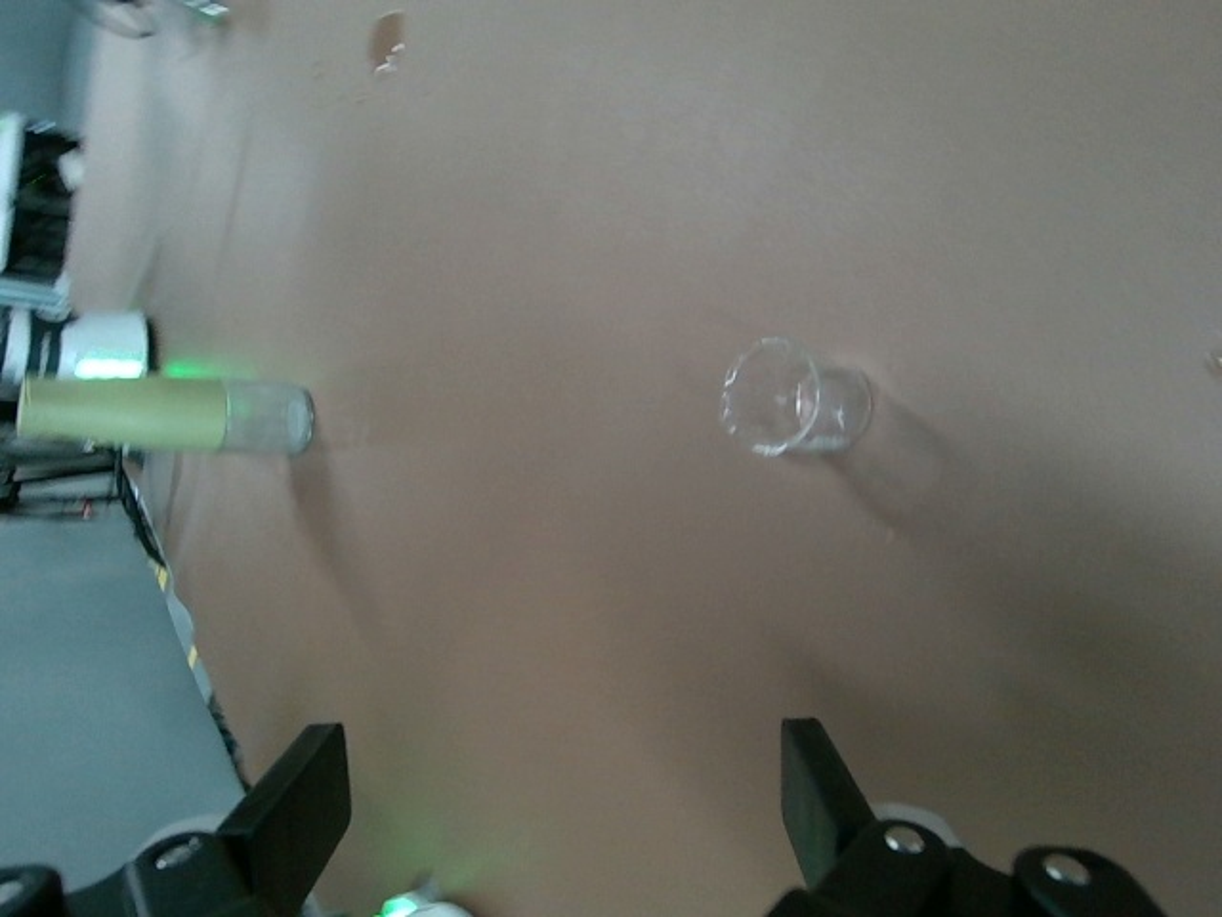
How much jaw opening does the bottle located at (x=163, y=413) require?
6.8 centimeters

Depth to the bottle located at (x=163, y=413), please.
65.3 centimeters

